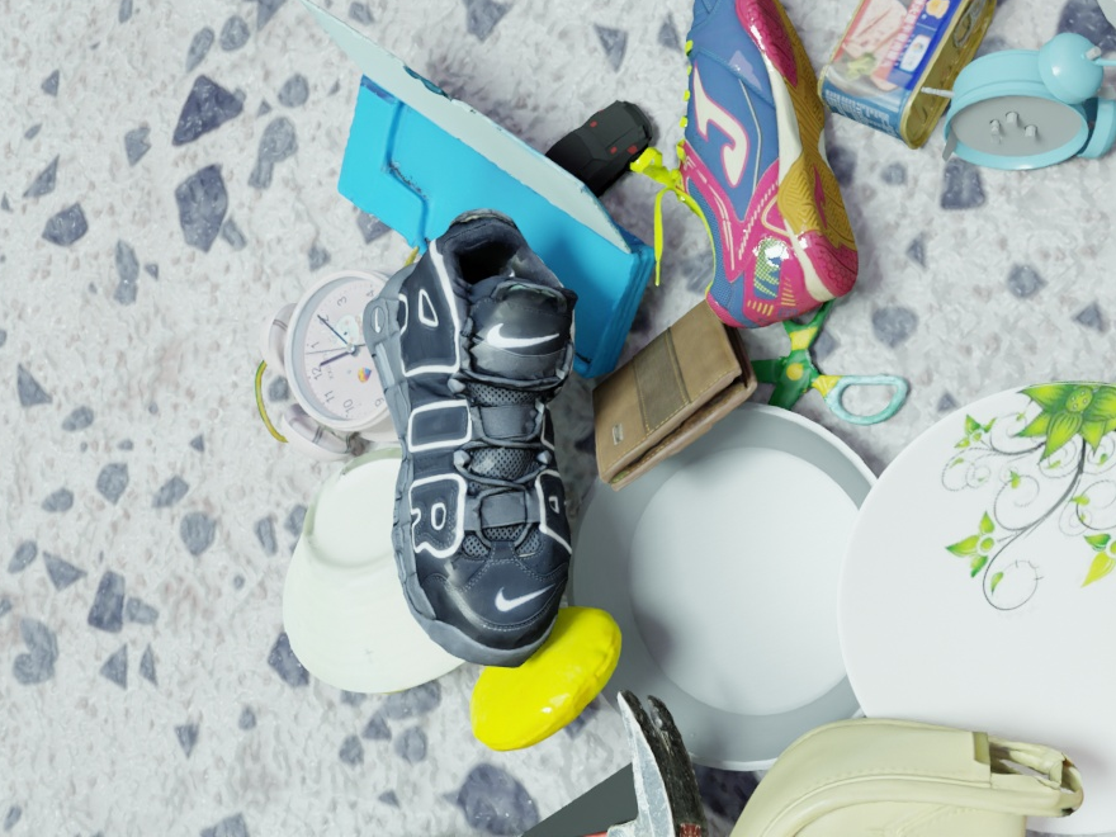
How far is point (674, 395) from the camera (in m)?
0.648
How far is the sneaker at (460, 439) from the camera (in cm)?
61.7
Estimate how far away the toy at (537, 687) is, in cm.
62.7
